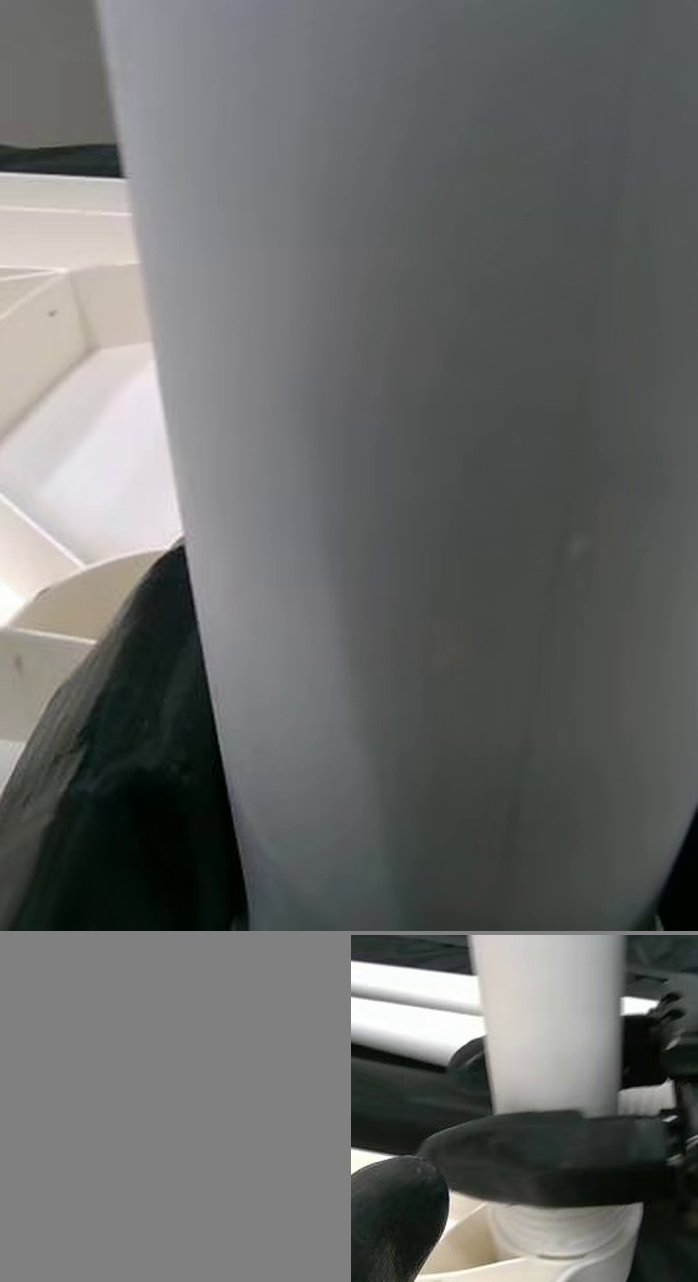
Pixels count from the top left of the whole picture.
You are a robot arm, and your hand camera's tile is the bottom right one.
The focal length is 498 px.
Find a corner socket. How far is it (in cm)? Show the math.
Pixel: (557, 1240)
Endpoints: (490, 1230), (636, 1231)
Span in pixels = sqrt((636 - 490)^2 + (1231 - 1230)^2) = 146 px
Actual span ≈ 4.8 cm
Depth = focal length * actual span / span in pixels = 498 * 4.8 / 146 = 16.4 cm
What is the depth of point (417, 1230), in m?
0.082
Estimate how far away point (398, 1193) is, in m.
0.079
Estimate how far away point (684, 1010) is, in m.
0.129
